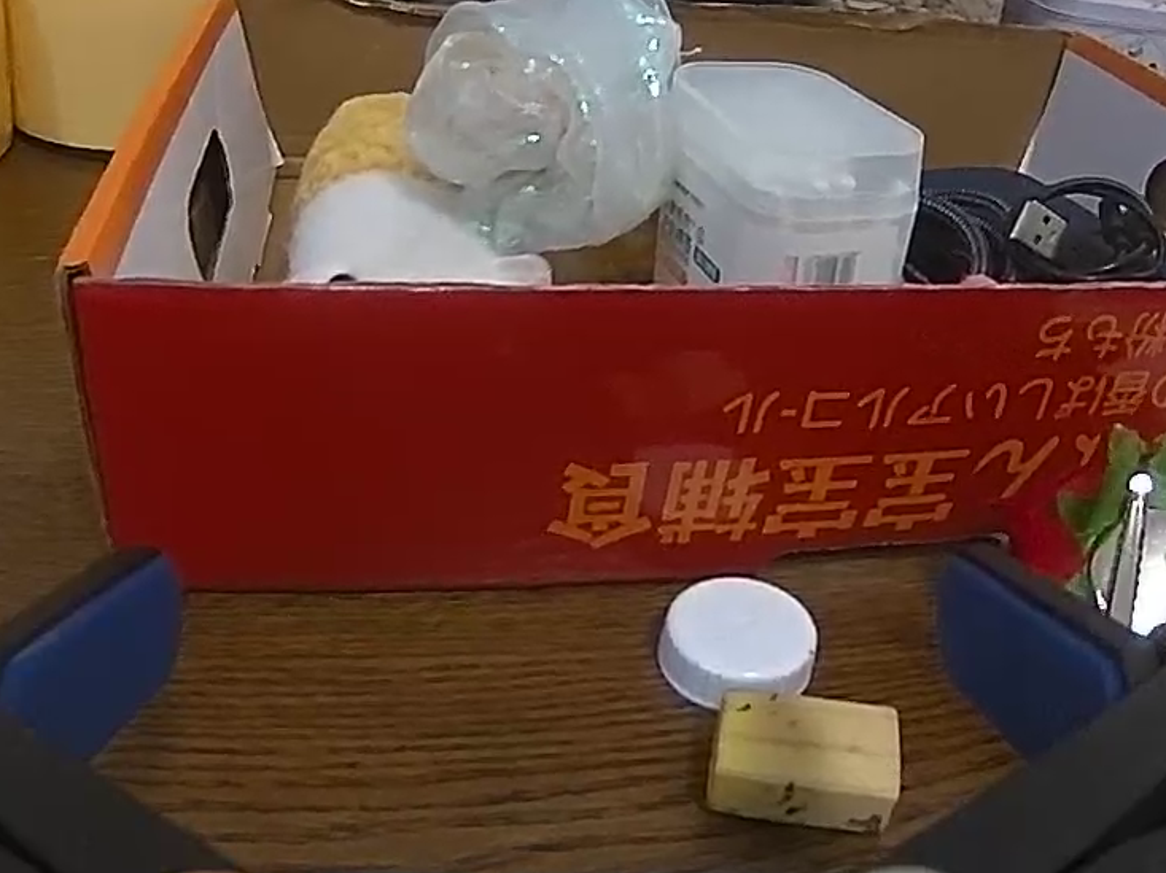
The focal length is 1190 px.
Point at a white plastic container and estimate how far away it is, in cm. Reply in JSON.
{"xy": [792, 174], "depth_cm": 24.8}
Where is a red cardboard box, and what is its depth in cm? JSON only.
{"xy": [271, 433], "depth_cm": 20.9}
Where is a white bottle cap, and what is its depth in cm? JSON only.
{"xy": [730, 633], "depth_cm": 21.6}
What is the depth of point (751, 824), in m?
0.185
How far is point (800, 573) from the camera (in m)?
0.245
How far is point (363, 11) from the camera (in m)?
0.404
